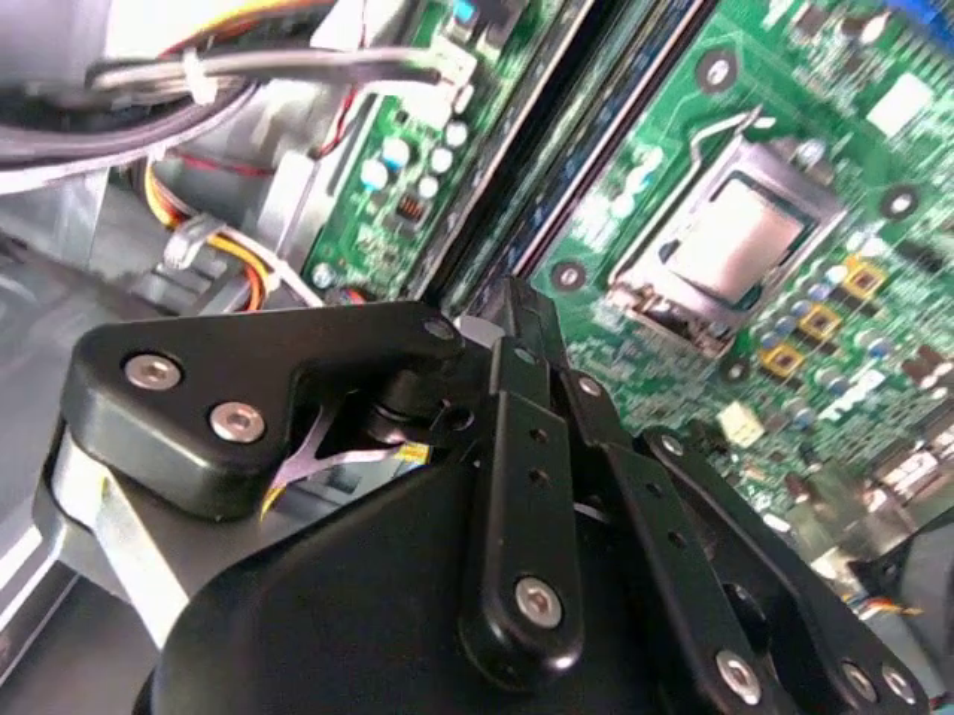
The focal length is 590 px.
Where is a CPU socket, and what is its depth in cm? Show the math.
Position in the image: (753, 216)
Edges: (651, 327), (794, 165)
Span in the image = sqrt((794 - 651)^2 + (327 - 165)^2) = 216 px
Physical span ≈ 6.7 cm
Depth = focal length * physical span / span in the image = 590 * 6.7 / 216 = 18.3 cm
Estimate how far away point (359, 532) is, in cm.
7.1
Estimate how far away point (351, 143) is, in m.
0.19
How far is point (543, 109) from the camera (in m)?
0.17
